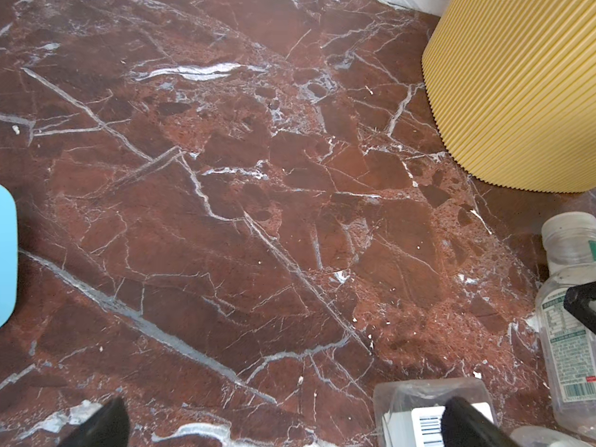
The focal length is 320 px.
> If one arm comes in from the left edge of the photo and another from the right, which arm is nearer to the green-white labelled bottle at (575,347), right or left?
Right
> The green-white labelled bottle at (575,347) should sit in the middle of the final image. Trimming is not allowed, only adding canvas: which side, right or left?
Right
